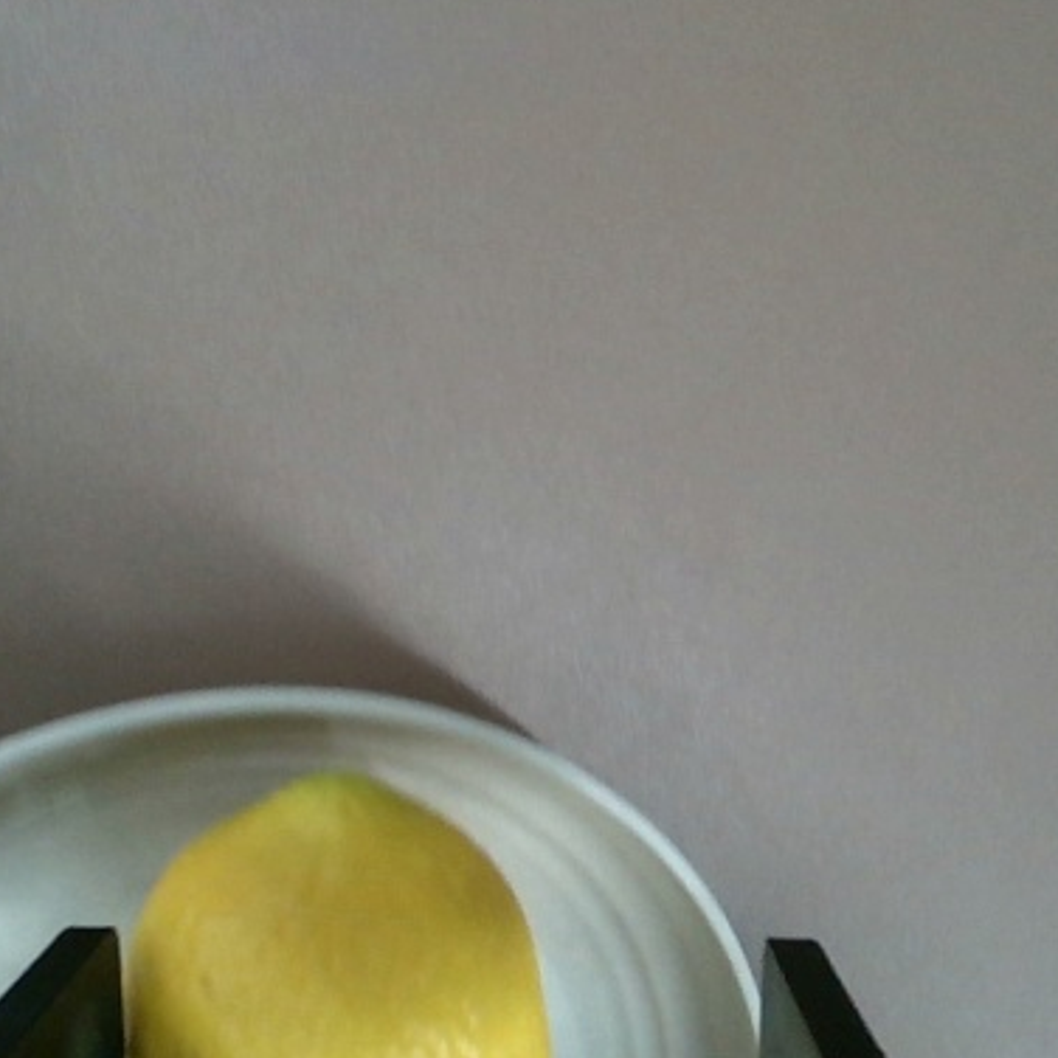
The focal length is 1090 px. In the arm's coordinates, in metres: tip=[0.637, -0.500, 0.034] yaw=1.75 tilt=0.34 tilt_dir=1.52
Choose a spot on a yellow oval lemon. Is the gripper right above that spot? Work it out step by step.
Yellow oval lemon: at (339, 1020)
Spot straight below the gripper: (444, 990)
Offset right in the image ≈ -0.019 m
Offset up in the image ≈ 0.013 m, after correcting for the viewing angle (in raw pixels, the point is below the landing spot)
Image right, in the arm's axes = (cos(yaw), sin(yaw)) = (cos(1.75), sin(1.75)) = (-0.178, 0.984)
Image up, in the arm's axes = (-sin(yaw), cos(yaw)) = (-0.984, -0.178)
Move = offset right × image right + offset up × image up = -0.019 × (-0.178, 0.984) + 0.013 × (-0.984, -0.178) = (-0.009, -0.021) m
Goal = tip + move = (0.637, -0.500) + (-0.009, -0.021) = (0.628, -0.521) m
Length of the move = √((-0.009)² + (-0.021)²) = 0.023 m
Lined up (within 0.02 m)? 0.023 ≥ 0.02, so no
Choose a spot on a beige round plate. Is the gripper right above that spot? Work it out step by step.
Beige round plate: at (659, 1020)
Spot straight below the gripper: (444, 990)
Offset right in the image ≈ 0.047 m
Offset up in the image ≈ -0.028 m
Image right, in the arm's axes = (cos(yaw), sin(yaw)) = (cos(1.75), sin(1.75)) = (-0.178, 0.984)
Image up, in the arm's axes = (-sin(yaw), cos(yaw)) = (-0.984, -0.178)
Move = offset right × image right + offset up × image up = 0.047 × (-0.178, 0.984) + (-0.028) × (-0.984, -0.178) = (0.019, 0.051) m
Goal = tip + move = (0.637, -0.500) + (0.019, 0.051) = (0.656, -0.449) m
Length of the move = √(0.019² + 0.051²) = 0.054 m
Lined up (within 0.02 m)? 0.054 ≥ 0.02, so no
